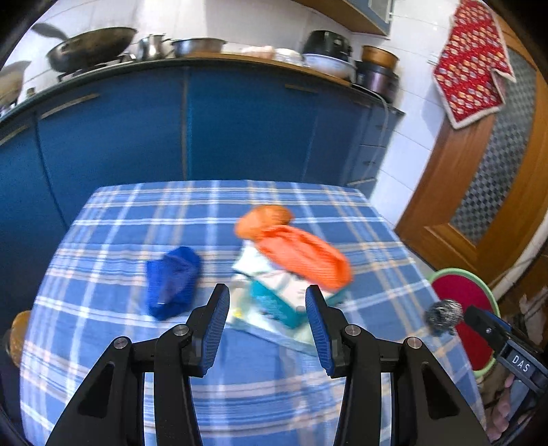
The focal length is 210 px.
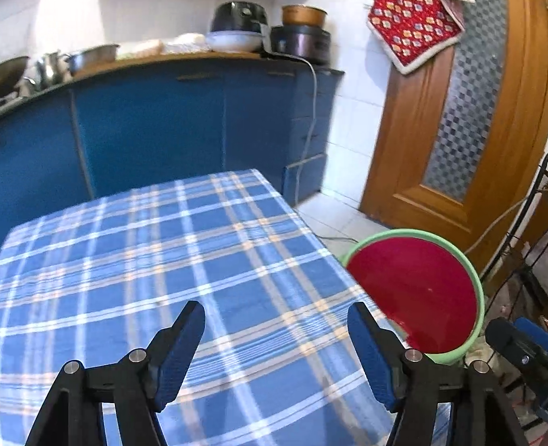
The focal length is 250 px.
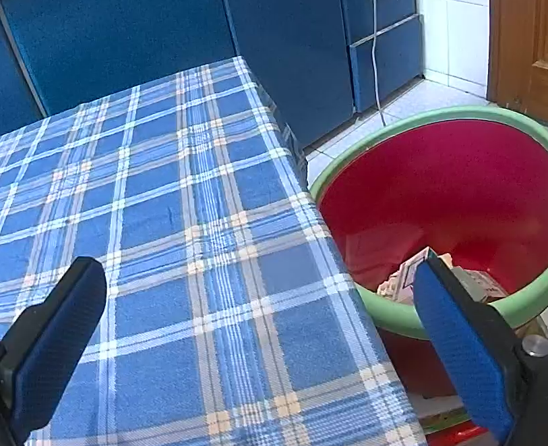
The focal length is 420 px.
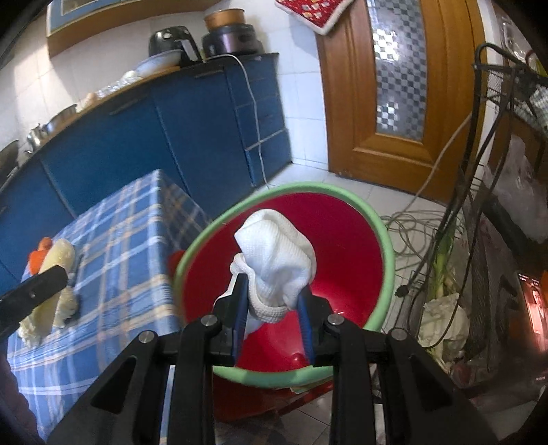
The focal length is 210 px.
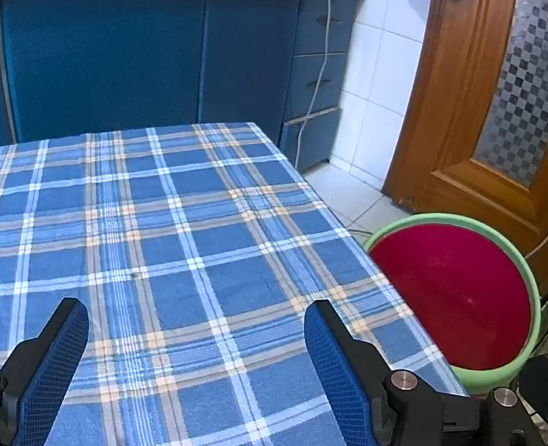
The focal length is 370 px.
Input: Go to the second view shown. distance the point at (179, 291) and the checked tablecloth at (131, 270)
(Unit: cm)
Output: approximately 7.5 centimeters
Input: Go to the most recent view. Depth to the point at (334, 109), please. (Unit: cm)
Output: approximately 147.6 centimeters
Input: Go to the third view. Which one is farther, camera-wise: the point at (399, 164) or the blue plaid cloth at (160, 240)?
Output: the point at (399, 164)
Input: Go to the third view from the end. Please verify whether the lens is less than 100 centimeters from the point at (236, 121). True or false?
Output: true
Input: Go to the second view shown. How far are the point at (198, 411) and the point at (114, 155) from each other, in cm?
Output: approximately 62.5 centimeters
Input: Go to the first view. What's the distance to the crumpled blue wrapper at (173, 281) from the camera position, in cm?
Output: approximately 17.3 centimeters
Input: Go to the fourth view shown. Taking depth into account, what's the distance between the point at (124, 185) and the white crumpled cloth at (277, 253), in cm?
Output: approximately 78.1 centimeters
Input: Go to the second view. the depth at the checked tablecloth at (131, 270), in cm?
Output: approximately 26.3 centimeters
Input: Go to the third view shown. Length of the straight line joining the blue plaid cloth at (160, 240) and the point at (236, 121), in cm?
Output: approximately 17.0 centimeters
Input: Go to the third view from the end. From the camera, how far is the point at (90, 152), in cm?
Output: approximately 44.8 centimeters
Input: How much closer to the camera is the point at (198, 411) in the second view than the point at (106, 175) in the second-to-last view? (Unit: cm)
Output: 40.7 centimeters
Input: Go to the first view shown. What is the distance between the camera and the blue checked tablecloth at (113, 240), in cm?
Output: approximately 23.6 centimeters
